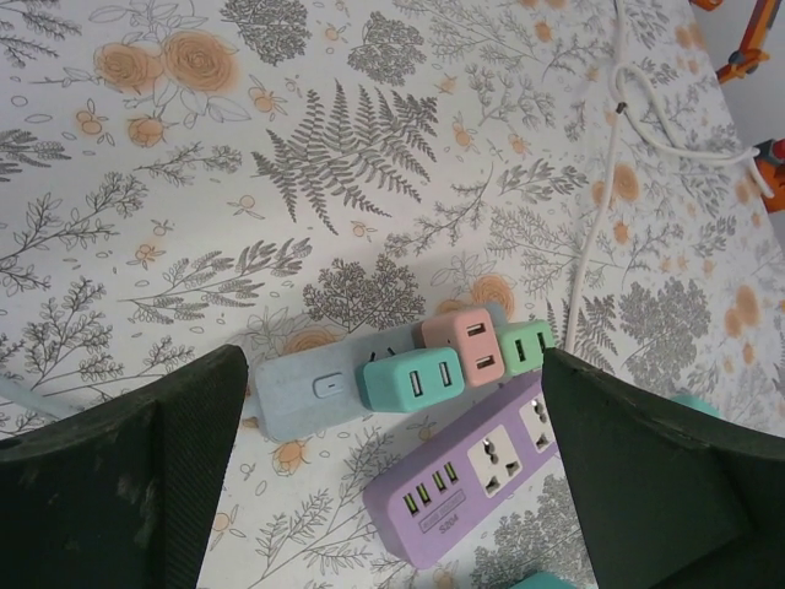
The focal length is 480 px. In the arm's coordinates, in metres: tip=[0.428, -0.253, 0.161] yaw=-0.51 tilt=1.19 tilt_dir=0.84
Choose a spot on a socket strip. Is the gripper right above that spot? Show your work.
Socket strip: pixel (294, 392)
Going straight down, the gripper lands at: (287, 383)
Error right in the image ~ 0.005 m
Error up in the image ~ -0.004 m
Image right, in the arm's axes = (cos(yaw), sin(yaw)) = (cos(-0.51), sin(-0.51)) = (0.873, -0.488)
Image up, in the arm's axes = (-sin(yaw), cos(yaw)) = (0.488, 0.873)
Move = error right * image right + error up * image up = 0.005 * (0.873, -0.488) + (-0.004) * (0.488, 0.873) = (0.002, -0.006) m
Goal = tip + move = (0.428, -0.253) + (0.002, -0.006) = (0.430, -0.259) m
Length of the move = sqrt(0.002**2 + (-0.006)**2) = 0.006 m
Lined up (within 0.02 m)? 0.006 < 0.02, so yes
